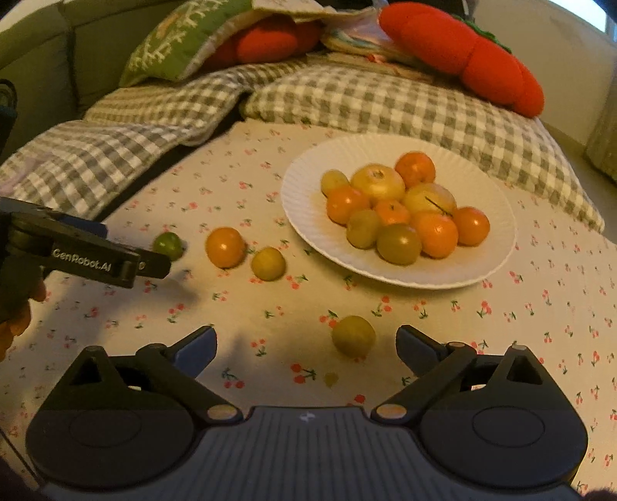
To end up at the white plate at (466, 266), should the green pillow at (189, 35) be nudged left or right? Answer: Right
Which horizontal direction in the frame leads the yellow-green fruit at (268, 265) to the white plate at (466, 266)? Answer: Right
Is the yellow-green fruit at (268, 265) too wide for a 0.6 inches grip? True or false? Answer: True
